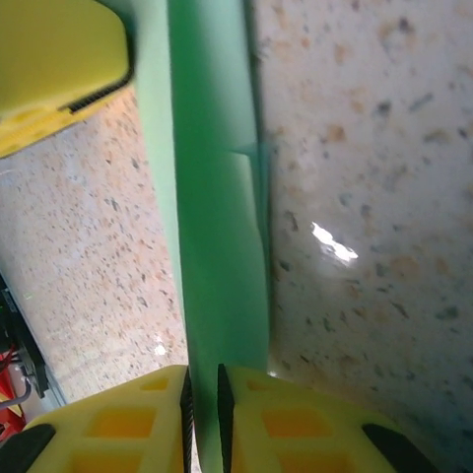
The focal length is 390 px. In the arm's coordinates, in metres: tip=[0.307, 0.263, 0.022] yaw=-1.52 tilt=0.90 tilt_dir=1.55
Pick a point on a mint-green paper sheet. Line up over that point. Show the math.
Mint-green paper sheet: pixel (193, 76)
Going straight down, the gripper lands at: (206, 383)
Error right in the image ≈ -0.011 m
Error up in the image ≈ 0.069 m
Image right, in the arm's axes = (cos(yaw), sin(yaw)) = (cos(-1.52), sin(-1.52)) = (0.051, -0.999)
Image up, in the arm's axes = (-sin(yaw), cos(yaw)) = (0.999, 0.051)
Move = error right · image right + error up · image up = -0.011 · (0.051, -0.999) + 0.069 · (0.999, 0.051) = (0.068, 0.015) m
New position = tip + move = (0.307, 0.263) + (0.068, 0.015) = (0.375, 0.278) m
Length of the move = √(0.068² + 0.015²) = 0.070 m
Already lined up (within 0.02 m)? 0.070 ≥ 0.02, so no
